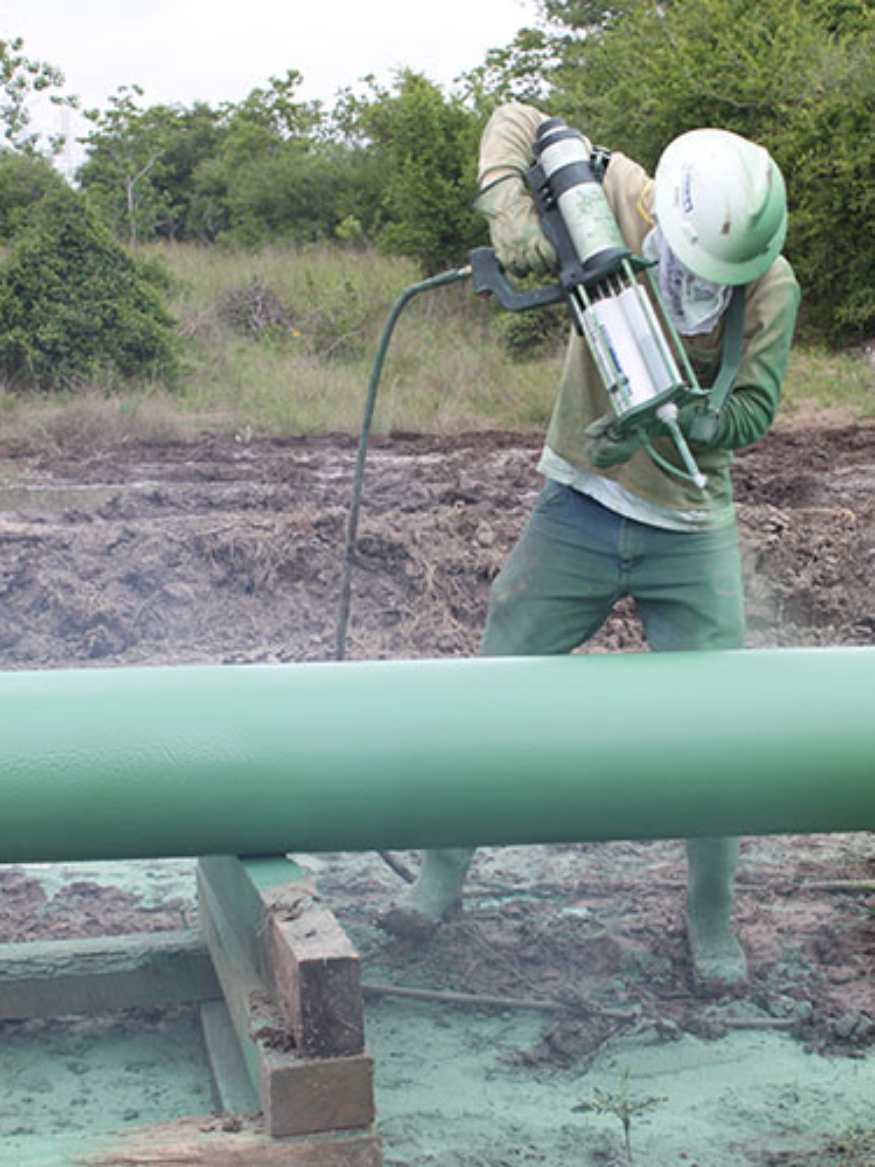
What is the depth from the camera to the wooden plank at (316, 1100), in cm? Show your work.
Edge pixels: (259, 1095), (374, 1095)
Physical size across the line of sight ≈ 17.0 cm
Apparent size = 374 − 259 = 115 px
Focal length ≈ 1460 px
Depth = focal length × physical size ÷ apparent size = 1460 × 17.0 ÷ 115 = 215.8 cm
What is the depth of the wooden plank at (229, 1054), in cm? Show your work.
Edge pixels: (214, 1001), (242, 1120)
Physical size across the line of sight ≈ 21.7 cm
Apparent size = √((242 − 214)² + (1120 − 1001)²) = 122 px
Depth = focal length × physical size ÷ apparent size = 1460 × 21.7 ÷ 122 = 259.7 cm
